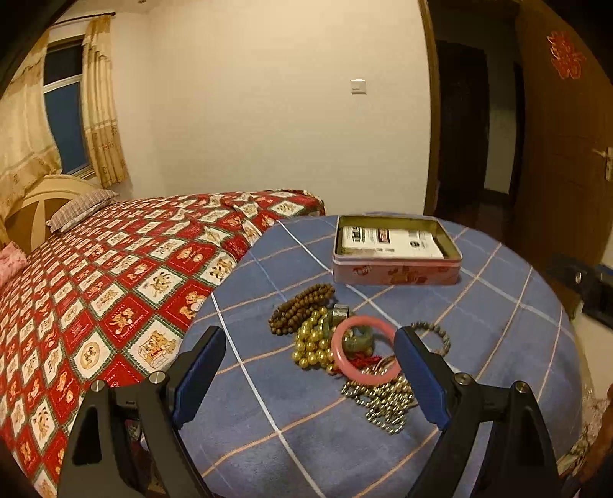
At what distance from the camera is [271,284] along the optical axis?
1.147 ft

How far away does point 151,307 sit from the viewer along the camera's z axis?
321 mm

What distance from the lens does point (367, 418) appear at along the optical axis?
0.179 meters

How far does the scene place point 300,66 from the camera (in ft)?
3.670

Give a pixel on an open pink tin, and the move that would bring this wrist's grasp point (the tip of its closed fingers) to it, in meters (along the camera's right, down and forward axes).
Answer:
(395, 264), offset (0.121, -0.034, 0.184)

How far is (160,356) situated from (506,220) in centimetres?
299.3

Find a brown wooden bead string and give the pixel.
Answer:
[301,308]

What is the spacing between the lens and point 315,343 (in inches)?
9.77

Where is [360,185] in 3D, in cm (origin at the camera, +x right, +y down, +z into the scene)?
(34.2, -52.5, 148.3)

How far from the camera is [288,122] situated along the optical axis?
4.495 feet

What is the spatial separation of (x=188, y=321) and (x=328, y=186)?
1.429 m

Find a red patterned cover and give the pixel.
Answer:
[115, 268]

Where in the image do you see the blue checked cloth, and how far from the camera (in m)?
(498, 307), 0.263 m

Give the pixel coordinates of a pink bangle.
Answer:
(364, 354)

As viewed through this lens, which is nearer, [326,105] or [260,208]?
[260,208]

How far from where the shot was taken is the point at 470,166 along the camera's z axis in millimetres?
2328

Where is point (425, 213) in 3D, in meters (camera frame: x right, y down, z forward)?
(0.796, -0.342, 1.442)

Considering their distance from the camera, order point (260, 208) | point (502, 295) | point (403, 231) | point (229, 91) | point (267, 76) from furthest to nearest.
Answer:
point (229, 91) → point (267, 76) → point (260, 208) → point (403, 231) → point (502, 295)

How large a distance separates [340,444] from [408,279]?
0.244 metres

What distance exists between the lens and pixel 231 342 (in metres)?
0.258

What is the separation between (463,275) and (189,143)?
2.134m

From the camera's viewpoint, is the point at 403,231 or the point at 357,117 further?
the point at 357,117
